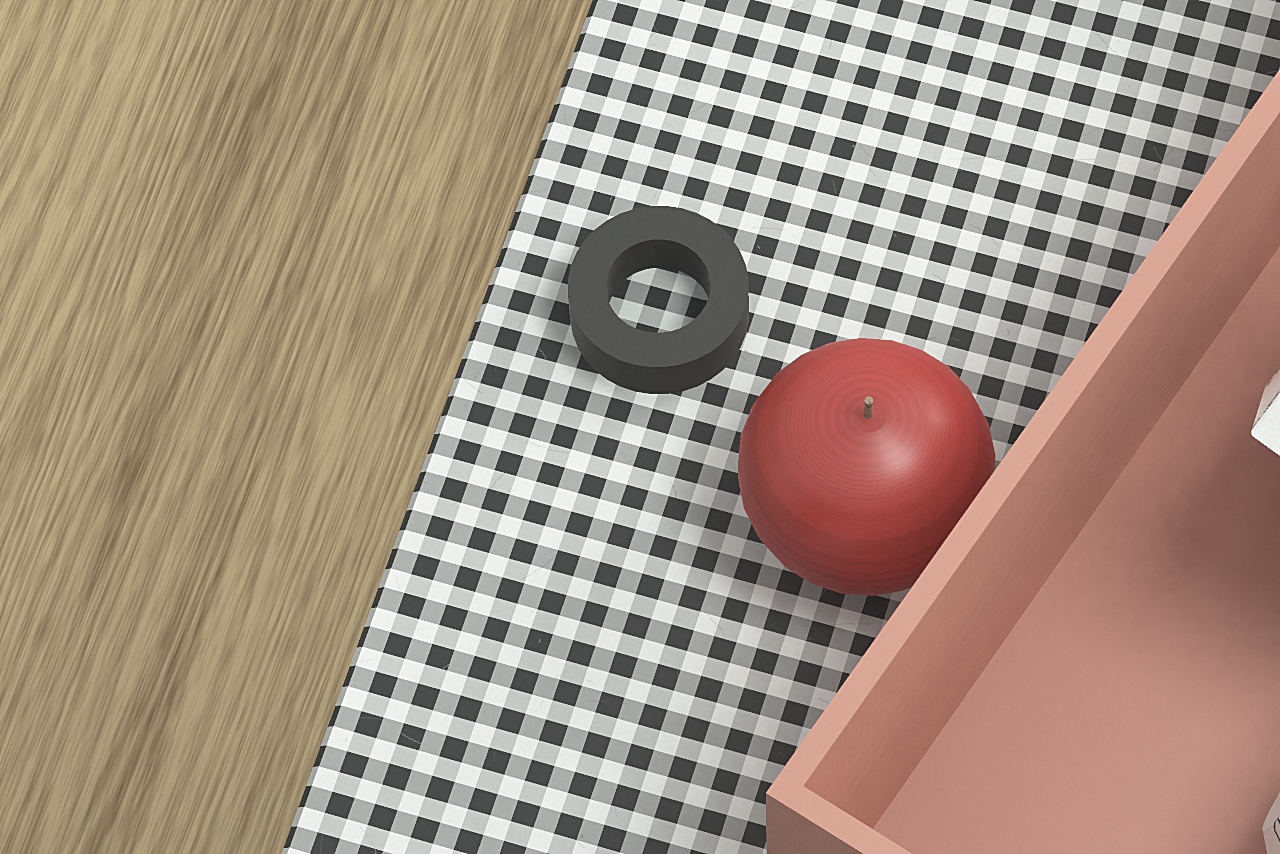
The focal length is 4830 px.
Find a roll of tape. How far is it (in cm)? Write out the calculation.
Position in the image: (649, 249)
Opposite edges: (658, 206), (658, 393)
Apparent size = 393 - 206 = 187 px
Actual size ≈ 5.9 cm
Depth = focal length * actual size / apparent size = 4830 * 5.9 / 187 = 152.4 cm
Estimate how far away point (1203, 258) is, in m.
1.395
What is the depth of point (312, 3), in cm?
224.0
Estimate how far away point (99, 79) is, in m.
2.226
